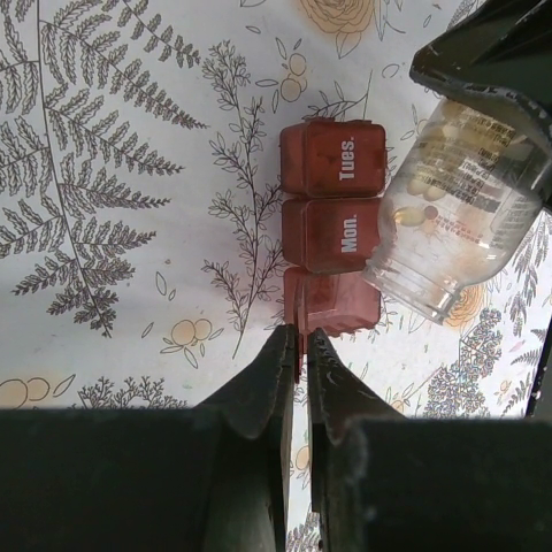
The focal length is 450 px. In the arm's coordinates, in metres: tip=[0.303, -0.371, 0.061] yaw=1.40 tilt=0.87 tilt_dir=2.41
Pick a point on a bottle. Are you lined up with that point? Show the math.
Bottle: at (460, 206)
Spot straight below the gripper: (242, 310)
Error right in the picture ≈ 0.042 m
Error up in the picture ≈ 0.044 m
Picture right, in the arm's axes = (cos(yaw), sin(yaw)) = (cos(1.40), sin(1.40)) = (0.170, 0.985)
Picture up, in the arm's axes = (-sin(yaw), cos(yaw)) = (-0.985, 0.170)
Move = error right × picture right + error up × picture up = 0.042 × (0.170, 0.985) + 0.044 × (-0.985, 0.170) = (-0.036, 0.049) m
Target = tip + move = (0.303, -0.371) + (-0.036, 0.049) = (0.267, -0.322) m
Length of the move = √((-0.036)² + 0.049²) = 0.061 m
Lined up (within 0.02 m)? 0.061 ≥ 0.02, so no
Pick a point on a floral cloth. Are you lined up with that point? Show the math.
Floral cloth: at (110, 265)
Spot straight below the gripper: (242, 310)
Error right in the picture ≈ -0.049 m
Error up in the picture ≈ 0.022 m
Picture right, in the arm's axes = (cos(yaw), sin(yaw)) = (cos(1.40), sin(1.40)) = (0.170, 0.985)
Picture up, in the arm's axes = (-sin(yaw), cos(yaw)) = (-0.985, 0.170)
Move = error right × picture right + error up × picture up = -0.049 × (0.170, 0.985) + 0.022 × (-0.985, 0.170) = (-0.030, -0.045) m
Target = tip + move = (0.303, -0.371) + (-0.030, -0.045) = (0.273, -0.416) m
Length of the move = √((-0.030)² + (-0.045)²) = 0.054 m
Lined up (within 0.02 m)? 0.054 ≥ 0.02, so no
